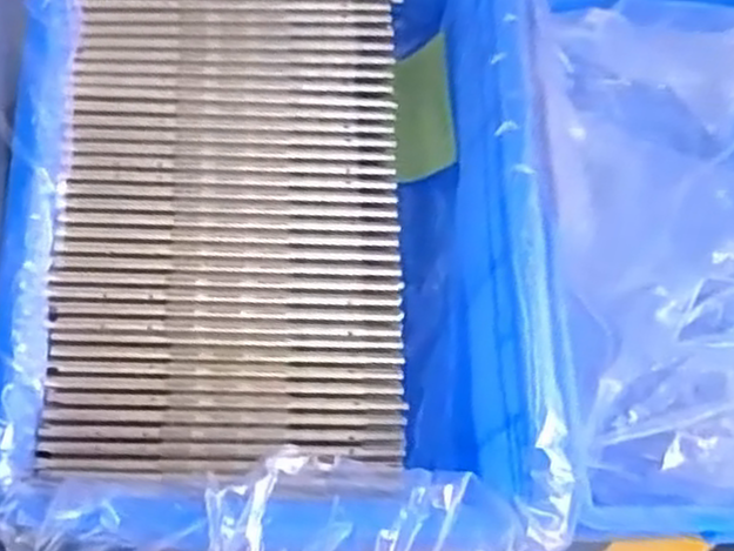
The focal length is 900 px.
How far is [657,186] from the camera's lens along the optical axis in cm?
69.6

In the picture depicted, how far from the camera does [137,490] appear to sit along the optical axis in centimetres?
44.9

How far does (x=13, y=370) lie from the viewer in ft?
1.541

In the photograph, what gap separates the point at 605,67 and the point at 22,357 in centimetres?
50.7

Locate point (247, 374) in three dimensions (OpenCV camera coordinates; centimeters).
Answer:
(-7.2, 5.9, 53.4)

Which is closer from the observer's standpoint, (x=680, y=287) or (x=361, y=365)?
(x=361, y=365)

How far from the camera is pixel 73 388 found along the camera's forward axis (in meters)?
0.517

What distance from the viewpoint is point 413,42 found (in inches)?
27.32

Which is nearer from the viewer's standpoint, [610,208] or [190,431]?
[190,431]

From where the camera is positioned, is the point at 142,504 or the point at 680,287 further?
the point at 680,287

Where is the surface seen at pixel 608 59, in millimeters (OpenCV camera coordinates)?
(181, -163, 745)

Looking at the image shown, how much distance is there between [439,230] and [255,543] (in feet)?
0.877

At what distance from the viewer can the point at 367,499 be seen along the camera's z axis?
467 mm

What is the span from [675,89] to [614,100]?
0.045 metres

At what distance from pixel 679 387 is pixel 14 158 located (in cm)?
47.2

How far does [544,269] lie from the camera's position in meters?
0.587

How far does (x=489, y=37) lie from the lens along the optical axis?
1.958 ft

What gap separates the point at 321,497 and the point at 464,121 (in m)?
0.265

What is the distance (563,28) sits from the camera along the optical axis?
0.729 meters

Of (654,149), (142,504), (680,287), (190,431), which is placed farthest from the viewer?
(654,149)

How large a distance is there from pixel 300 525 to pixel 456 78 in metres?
0.311

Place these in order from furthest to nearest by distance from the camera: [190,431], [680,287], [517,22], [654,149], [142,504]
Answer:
[654,149] > [680,287] > [517,22] > [190,431] > [142,504]

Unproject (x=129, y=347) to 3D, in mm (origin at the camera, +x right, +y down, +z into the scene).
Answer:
(-144, 43, 532)
